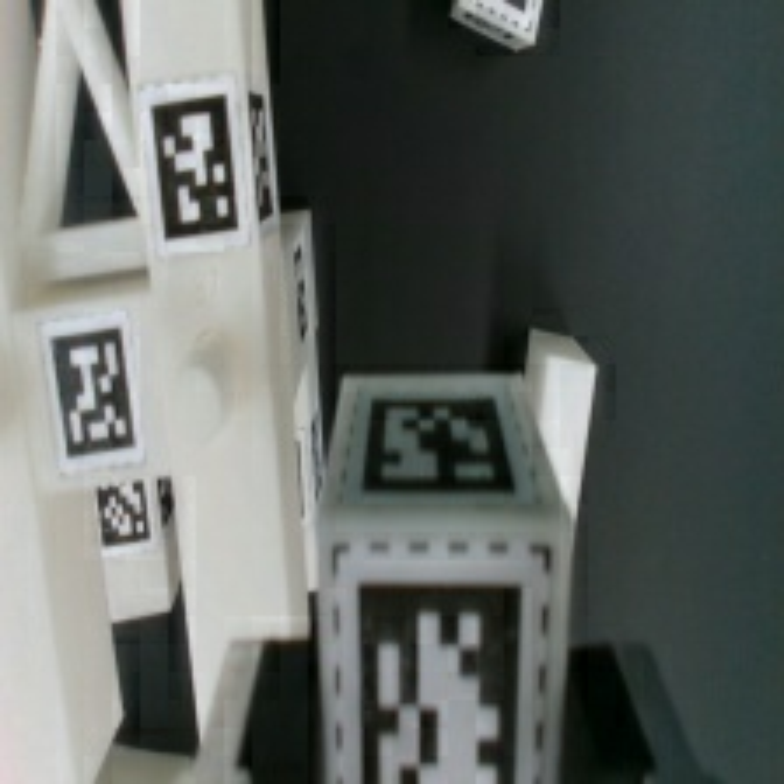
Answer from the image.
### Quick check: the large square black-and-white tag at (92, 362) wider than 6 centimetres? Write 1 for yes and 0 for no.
0

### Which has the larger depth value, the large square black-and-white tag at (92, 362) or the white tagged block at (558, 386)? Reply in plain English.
My answer is the white tagged block.

